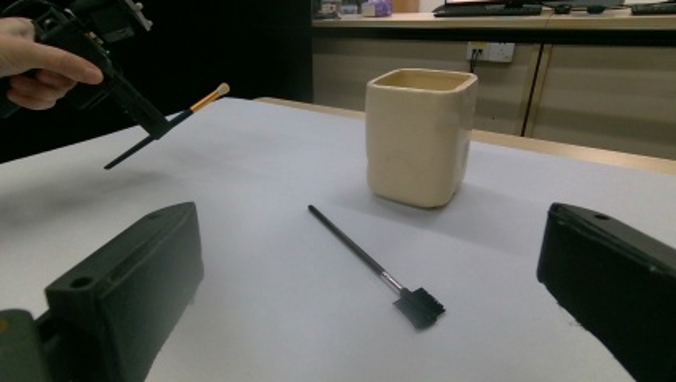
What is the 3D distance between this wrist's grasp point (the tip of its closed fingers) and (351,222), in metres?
0.200

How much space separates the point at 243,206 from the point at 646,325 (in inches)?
12.55

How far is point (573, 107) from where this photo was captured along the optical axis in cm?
129.2

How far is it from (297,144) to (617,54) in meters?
1.275

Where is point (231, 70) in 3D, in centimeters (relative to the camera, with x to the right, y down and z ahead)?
(-47.1, -54.1, 155.0)

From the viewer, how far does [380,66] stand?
5.296 ft

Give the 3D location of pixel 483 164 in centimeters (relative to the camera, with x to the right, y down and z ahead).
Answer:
(17.0, -3.0, 39.7)

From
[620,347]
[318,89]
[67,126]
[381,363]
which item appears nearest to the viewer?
[620,347]

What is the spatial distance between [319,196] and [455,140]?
5.60 inches

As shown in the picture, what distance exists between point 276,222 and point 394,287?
0.129 metres

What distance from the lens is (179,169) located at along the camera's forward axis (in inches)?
16.76

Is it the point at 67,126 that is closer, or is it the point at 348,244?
the point at 348,244

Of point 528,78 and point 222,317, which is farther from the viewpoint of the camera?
point 528,78

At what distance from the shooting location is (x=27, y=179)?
0.418 metres

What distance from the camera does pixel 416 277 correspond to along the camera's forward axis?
24.7 centimetres

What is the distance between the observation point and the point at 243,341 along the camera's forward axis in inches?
8.18

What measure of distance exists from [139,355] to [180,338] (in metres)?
0.172

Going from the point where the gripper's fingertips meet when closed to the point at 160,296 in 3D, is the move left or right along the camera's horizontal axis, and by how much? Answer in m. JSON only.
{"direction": "left", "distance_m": 0.044}

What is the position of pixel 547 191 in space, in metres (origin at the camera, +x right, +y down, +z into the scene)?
(0.209, 0.001, 0.340)

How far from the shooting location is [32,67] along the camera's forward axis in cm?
29.3

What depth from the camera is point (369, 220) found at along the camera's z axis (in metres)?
0.312

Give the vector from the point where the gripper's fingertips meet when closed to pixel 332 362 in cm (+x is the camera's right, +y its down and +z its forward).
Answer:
(-1.1, 8.8, 8.1)

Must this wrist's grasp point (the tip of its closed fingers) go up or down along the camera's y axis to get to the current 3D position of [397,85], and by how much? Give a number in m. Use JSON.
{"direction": "up", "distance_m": 0.113}

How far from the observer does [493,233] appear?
0.938 feet

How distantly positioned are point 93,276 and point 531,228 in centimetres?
31.0

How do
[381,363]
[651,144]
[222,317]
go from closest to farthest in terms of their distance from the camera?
[381,363] < [222,317] < [651,144]

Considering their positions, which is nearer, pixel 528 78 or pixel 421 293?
pixel 421 293
